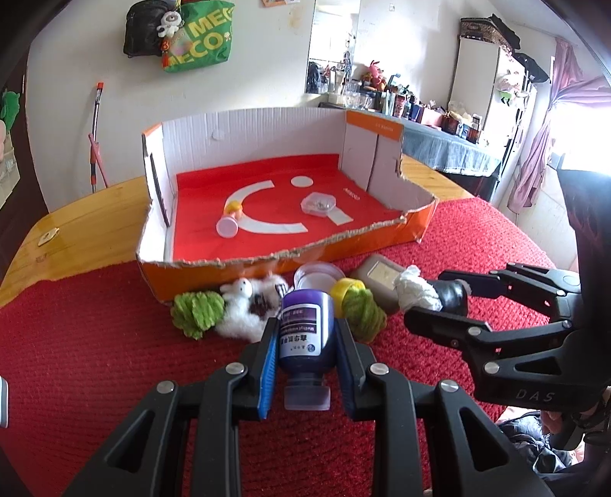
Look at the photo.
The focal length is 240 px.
Prompt: Tell me the distance from the viewpoint to the spot at 449,333.
Response: The depth is 10.6 centimetres.

Prompt: the depth at the spot at 163,253?
Response: The depth is 19.7 centimetres.

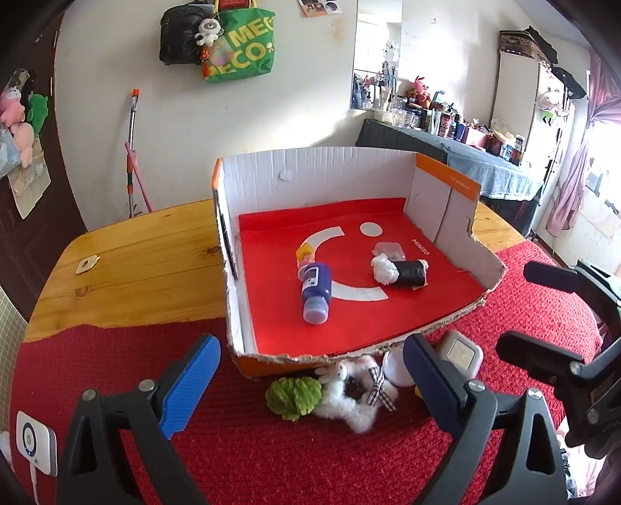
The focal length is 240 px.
Prompt: Tell me the distance from the viewpoint to the spot at 428,296.
Response: The depth is 23.3 centimetres.

Prompt: the depth at the spot at 153,154?
Response: The depth is 95.9 centimetres.

